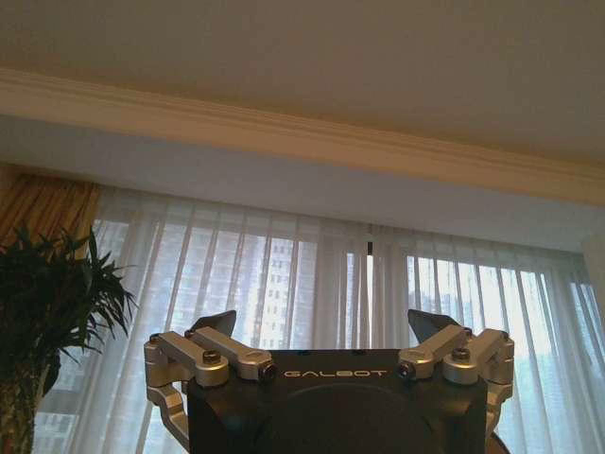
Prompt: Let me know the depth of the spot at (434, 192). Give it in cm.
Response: The camera is 206.7 cm from the spot at (434, 192).

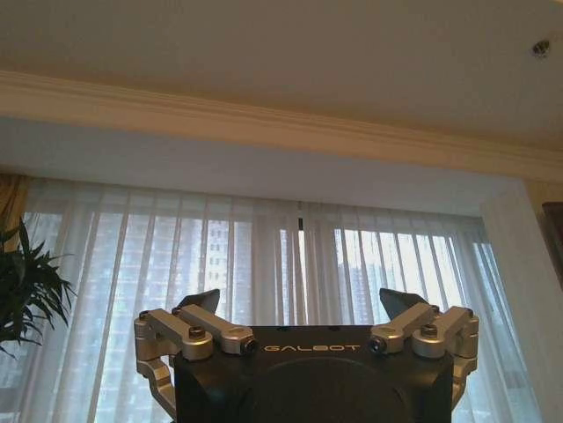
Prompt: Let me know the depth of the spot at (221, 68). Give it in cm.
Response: The camera is 167.6 cm from the spot at (221, 68).

